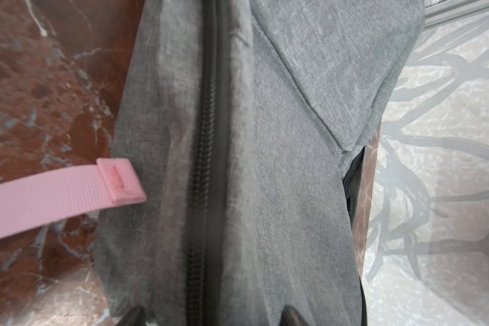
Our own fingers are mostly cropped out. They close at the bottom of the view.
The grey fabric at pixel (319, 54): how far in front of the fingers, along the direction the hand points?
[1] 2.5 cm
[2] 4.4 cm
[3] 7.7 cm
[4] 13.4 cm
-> 4
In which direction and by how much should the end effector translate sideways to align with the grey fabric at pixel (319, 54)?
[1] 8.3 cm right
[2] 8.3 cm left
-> 1
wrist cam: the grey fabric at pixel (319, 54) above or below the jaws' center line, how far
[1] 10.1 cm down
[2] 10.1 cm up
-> 2
